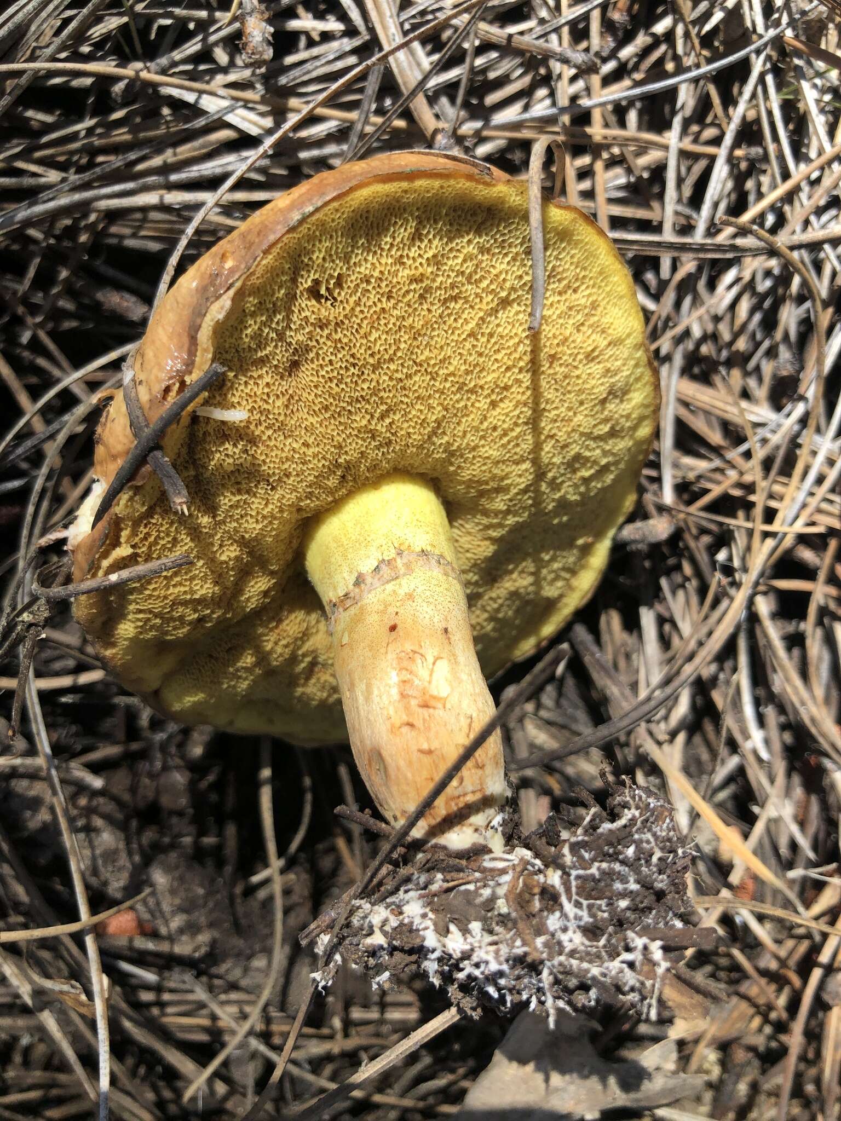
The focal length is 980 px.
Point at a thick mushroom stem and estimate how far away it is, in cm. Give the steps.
Pixel: (408, 656)
Edge pixels: (364, 487), (455, 844)
Size in pixels = √((455 − 364)² + (844 − 487)²) = 368 px
True size ≈ 5.5 cm
Depth = focal length × true size ÷ size in pixels = 980 × 5.5 ÷ 368 = 14.6 cm
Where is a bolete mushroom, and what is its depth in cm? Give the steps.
Pixel: (375, 472)
Edge pixels: (268, 730), (498, 175)
Size in pixels = √((498 − 268)² + (730 − 175)²) = 601 px
True size ≈ 8.7 cm
Depth = focal length × true size ÷ size in pixels = 980 × 8.7 ÷ 601 = 14.2 cm
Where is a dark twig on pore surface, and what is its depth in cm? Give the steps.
Pixel: (155, 437)
Edge pixels: (91, 527), (217, 362)
Size in pixels = √((217 − 91)² + (527 − 362)²) = 208 px
True size ≈ 2.6 cm
Depth = focal length × true size ÷ size in pixels = 980 × 2.6 ÷ 208 = 12.2 cm
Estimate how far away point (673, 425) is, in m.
0.187
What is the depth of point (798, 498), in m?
0.180
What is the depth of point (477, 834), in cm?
13.9
